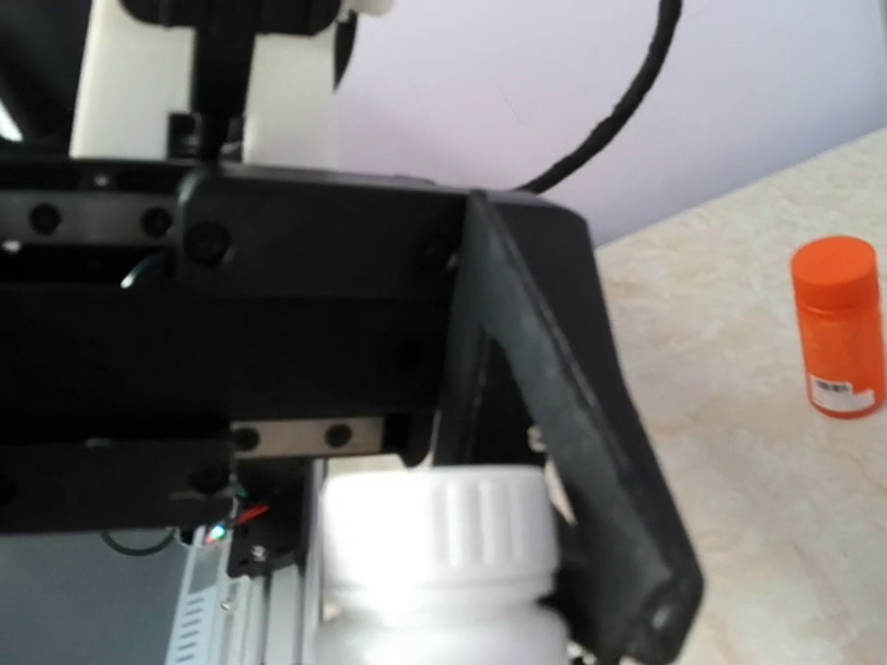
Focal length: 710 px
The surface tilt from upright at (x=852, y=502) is 90°.
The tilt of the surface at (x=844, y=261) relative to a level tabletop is 4°.
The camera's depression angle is 29°.
